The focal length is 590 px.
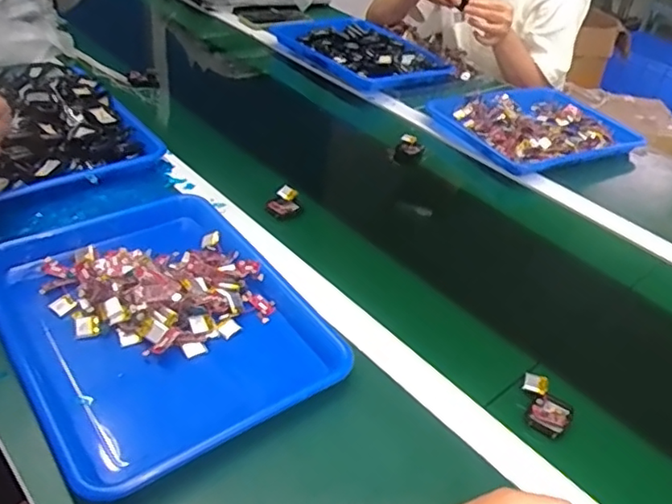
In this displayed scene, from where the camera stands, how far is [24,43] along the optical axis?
3.251ft

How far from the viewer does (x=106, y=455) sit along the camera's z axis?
1.482 ft

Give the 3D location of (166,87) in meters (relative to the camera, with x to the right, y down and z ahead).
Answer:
(-0.456, -0.443, 1.608)

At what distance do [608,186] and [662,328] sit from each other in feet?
1.164

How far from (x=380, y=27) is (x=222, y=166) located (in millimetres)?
803

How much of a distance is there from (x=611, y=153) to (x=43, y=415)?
0.871m

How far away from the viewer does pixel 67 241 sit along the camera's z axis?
643mm

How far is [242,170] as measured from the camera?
1.931 meters

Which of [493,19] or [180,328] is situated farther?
[493,19]

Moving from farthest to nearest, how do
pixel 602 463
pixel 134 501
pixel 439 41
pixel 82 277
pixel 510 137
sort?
pixel 439 41 > pixel 510 137 > pixel 82 277 > pixel 602 463 > pixel 134 501

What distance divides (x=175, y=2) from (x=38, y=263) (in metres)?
1.000

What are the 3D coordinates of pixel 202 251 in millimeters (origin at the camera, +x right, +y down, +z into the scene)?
(-143, -1, 632)

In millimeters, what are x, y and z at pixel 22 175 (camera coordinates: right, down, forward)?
(-379, -92, 725)

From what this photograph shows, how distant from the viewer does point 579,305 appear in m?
1.213

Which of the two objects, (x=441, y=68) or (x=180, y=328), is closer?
(x=180, y=328)

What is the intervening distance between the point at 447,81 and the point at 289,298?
0.670 meters

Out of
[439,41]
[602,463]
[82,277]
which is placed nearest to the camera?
[602,463]

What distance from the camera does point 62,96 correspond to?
2.789 ft

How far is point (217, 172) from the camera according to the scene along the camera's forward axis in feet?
6.074

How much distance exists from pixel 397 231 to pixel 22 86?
2.832ft

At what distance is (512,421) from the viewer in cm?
52.6

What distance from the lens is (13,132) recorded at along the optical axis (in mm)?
738
